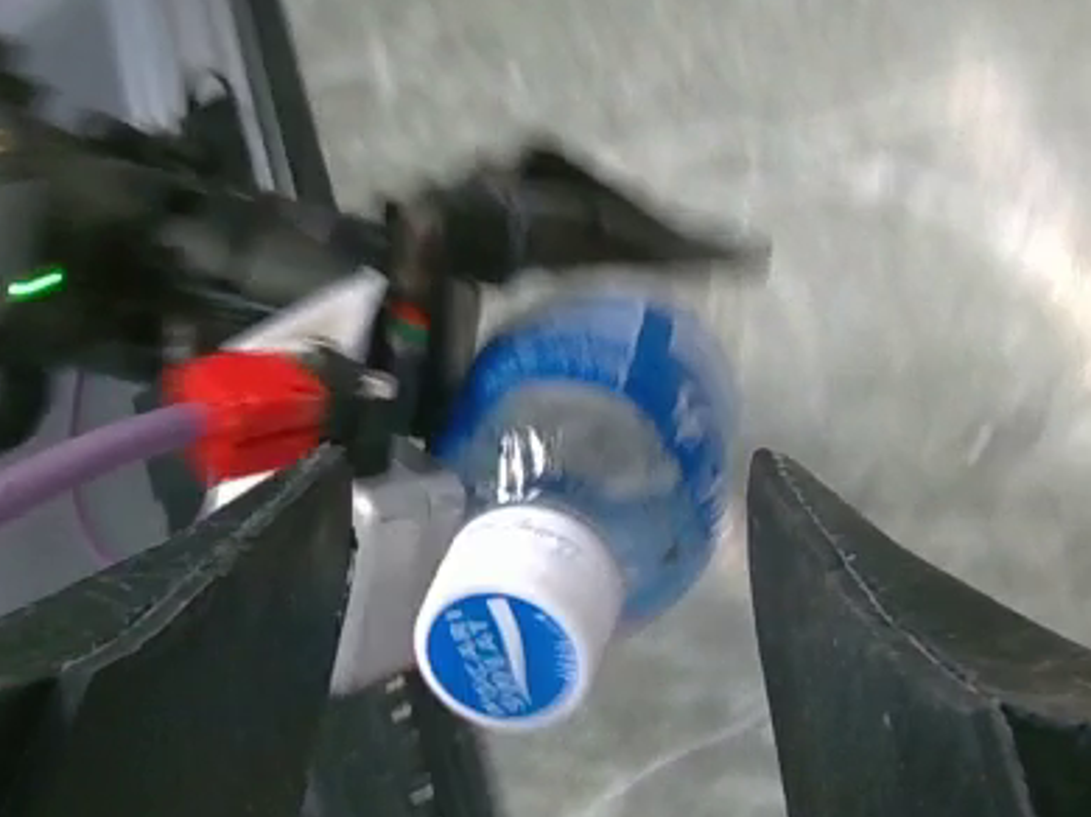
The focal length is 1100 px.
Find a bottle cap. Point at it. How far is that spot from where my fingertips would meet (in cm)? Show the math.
Where the fingertips would meet: at (546, 477), depth: about 14.9 cm
Bottle cap: at (518, 614), depth: about 17.4 cm
Forward = object depth - fingertip depth = 17.4 - 14.9 = 2.5 cm
Right of the fingertips: about -0.5 cm
Down from the fingertips: about 2.5 cm
Total distance = sqrt(forward^2 + right^2 + down^2) = sqrt(2.5^2 + (-0.5)^2 + 2.5^2) = 3.6 cm
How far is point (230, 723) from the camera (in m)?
0.10
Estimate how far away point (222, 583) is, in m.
0.10
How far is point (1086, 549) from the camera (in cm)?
41.5
